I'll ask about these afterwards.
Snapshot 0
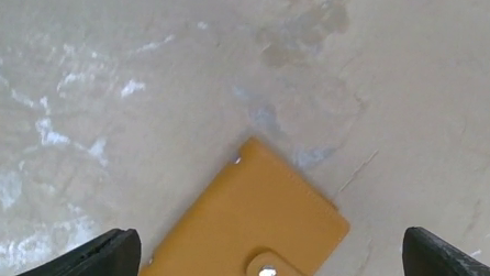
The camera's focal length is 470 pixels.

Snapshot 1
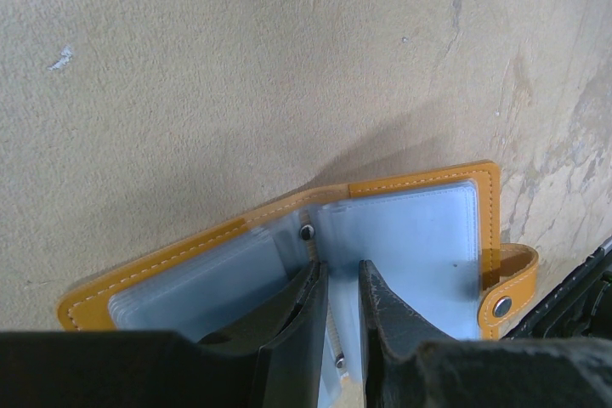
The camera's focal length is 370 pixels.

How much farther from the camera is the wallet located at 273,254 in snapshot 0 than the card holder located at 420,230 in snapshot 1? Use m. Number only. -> 0.118
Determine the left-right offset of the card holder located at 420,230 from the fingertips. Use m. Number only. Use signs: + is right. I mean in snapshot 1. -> +0.031
